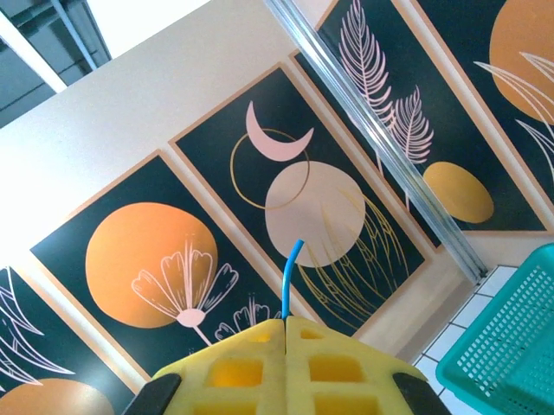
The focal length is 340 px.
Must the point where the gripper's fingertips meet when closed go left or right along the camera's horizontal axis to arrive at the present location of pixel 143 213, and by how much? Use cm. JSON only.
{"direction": "left", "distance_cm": 28.0}

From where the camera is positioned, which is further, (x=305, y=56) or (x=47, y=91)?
(x=47, y=91)

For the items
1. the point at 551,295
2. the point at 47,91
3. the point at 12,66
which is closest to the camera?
the point at 551,295

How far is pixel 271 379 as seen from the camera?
6.2 cm

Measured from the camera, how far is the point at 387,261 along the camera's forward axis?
85.7 centimetres

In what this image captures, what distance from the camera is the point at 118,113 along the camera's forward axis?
700mm

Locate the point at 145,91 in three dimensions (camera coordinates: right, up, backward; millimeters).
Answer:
(-276, 253, -718)

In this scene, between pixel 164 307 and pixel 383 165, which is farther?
pixel 383 165

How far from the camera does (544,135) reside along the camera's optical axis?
21.44 inches

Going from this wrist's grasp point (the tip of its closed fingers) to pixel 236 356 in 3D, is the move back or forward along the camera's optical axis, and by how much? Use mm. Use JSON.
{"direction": "back", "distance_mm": 22}

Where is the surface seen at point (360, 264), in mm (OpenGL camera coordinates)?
(206, -130, -839)

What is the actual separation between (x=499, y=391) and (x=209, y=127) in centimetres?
74.6

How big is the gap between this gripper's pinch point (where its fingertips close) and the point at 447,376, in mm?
596

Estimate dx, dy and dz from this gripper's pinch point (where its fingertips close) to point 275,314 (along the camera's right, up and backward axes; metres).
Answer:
(-0.004, -0.201, -0.686)

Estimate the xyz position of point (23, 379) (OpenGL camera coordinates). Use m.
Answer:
(-0.479, -0.318, -0.641)

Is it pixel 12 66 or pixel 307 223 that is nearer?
pixel 307 223

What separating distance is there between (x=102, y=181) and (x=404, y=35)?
0.65m

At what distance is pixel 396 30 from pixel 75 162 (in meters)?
0.67

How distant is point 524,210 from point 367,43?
461 millimetres

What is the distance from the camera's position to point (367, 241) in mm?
846

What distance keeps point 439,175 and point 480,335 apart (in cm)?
36.4

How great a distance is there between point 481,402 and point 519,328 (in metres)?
0.20

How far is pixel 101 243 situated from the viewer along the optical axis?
2.247ft

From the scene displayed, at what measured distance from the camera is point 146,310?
2.314ft

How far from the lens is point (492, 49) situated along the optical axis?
51.9cm

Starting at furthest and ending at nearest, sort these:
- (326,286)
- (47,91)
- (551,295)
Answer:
(47,91) → (326,286) → (551,295)

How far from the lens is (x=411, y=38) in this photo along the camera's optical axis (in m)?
0.61
